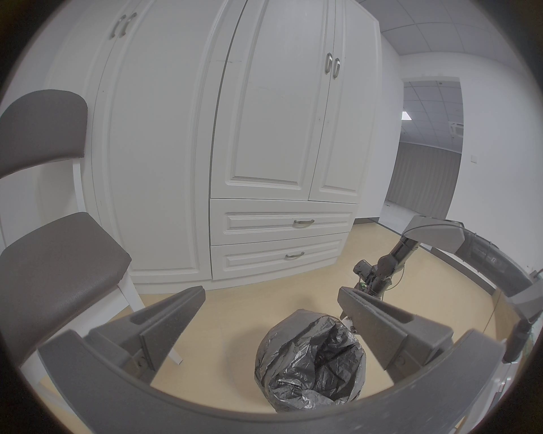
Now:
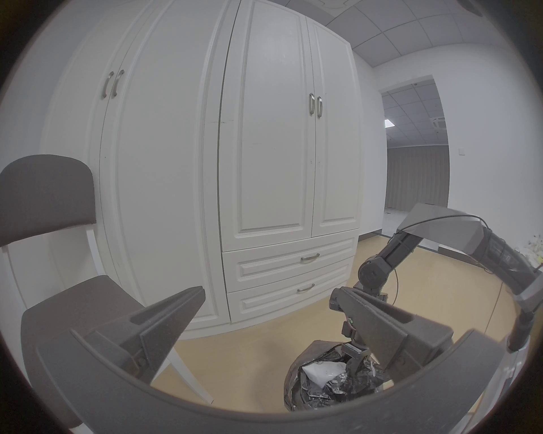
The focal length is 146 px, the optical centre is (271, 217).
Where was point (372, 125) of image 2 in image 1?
[389, 109]
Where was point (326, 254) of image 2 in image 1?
[320, 222]
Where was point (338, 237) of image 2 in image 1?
[336, 207]
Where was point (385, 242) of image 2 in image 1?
[383, 233]
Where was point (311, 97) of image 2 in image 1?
[329, 57]
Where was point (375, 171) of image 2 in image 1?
[384, 157]
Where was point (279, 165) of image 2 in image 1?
[284, 115]
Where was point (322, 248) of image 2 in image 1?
[318, 215]
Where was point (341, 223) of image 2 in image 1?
[341, 194]
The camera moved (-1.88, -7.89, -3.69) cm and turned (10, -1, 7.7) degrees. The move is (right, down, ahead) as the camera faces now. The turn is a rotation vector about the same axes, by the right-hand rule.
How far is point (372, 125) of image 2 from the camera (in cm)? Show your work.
Same point in image 1: (389, 109)
Lens distortion: too large to triangulate
Depth: about 159.7 cm
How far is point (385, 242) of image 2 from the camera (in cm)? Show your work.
Same point in image 1: (383, 233)
Lens distortion: too large to triangulate
Depth: about 177.7 cm
